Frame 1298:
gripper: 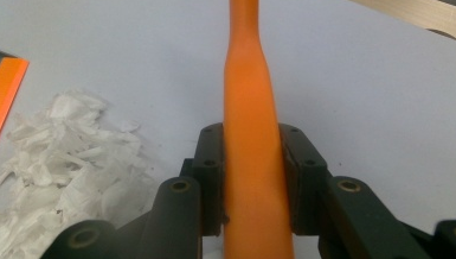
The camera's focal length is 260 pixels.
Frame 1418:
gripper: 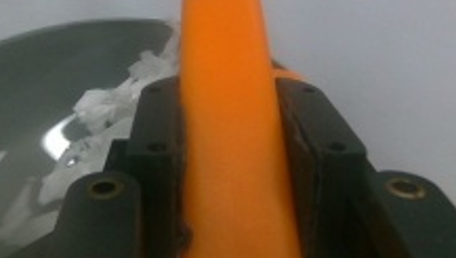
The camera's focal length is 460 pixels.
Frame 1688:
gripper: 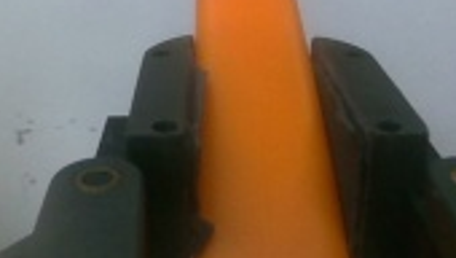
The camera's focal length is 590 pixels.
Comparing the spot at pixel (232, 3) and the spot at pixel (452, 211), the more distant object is the spot at pixel (232, 3).
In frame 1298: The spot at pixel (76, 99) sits 19.4 cm from the camera.
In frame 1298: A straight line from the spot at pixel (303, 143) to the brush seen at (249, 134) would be 2.0 cm long.
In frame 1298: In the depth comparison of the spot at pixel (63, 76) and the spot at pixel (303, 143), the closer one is the spot at pixel (303, 143).
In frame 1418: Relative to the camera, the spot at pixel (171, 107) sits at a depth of 9.5 cm.
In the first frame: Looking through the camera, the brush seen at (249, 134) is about 9.7 cm away.
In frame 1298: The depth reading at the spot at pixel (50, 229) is 14.4 cm.
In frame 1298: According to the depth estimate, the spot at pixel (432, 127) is 18.5 cm from the camera.
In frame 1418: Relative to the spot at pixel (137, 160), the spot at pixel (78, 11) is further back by 14.6 cm.
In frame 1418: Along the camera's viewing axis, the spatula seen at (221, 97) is 10.2 cm out.
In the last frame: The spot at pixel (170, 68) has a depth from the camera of 10.0 cm.
